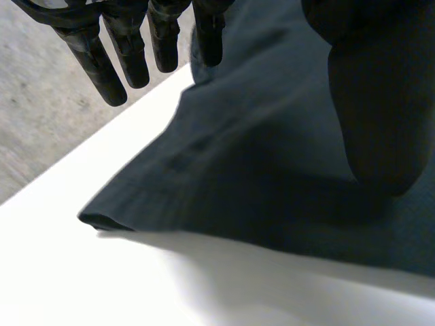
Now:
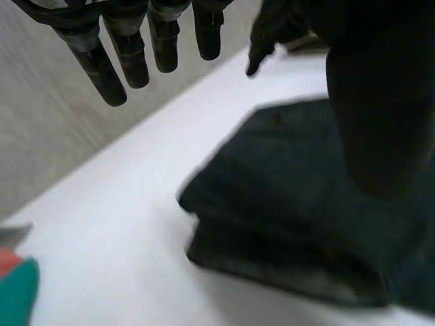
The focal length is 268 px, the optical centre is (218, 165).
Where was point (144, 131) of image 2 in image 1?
[76, 154]
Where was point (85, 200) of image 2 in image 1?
out of view
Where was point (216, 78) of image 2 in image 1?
[153, 93]
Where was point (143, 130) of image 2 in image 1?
[76, 153]
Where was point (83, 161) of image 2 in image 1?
[6, 198]
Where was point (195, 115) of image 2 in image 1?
[128, 125]
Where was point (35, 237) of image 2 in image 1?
out of view
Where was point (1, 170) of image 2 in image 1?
out of view
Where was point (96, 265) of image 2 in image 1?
out of view
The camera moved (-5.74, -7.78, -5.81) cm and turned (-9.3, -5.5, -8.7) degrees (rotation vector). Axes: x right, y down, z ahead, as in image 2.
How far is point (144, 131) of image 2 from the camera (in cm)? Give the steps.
Same point in image 1: (76, 154)
Lens distortion: small
With the camera's turn undone = (76, 154) rotated by (9.3, 5.5, 8.7) degrees = (111, 92)
Disparity in y = 92 - 131 = -39 px
Pixels from centre = 92 - 165 = -73 px
Depth = (focal length × move down - pixels from centre × move ahead) / disparity = (268 × (-7.78) - (-73) × (-5.81)) / (-39) = (-2085.04 - 424.13) / (-39) = -2509.17 / (-39) = 64.3 cm
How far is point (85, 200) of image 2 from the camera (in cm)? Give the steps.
Same point in image 1: out of view, so can't triangulate
Depth ≈ 49.4 cm
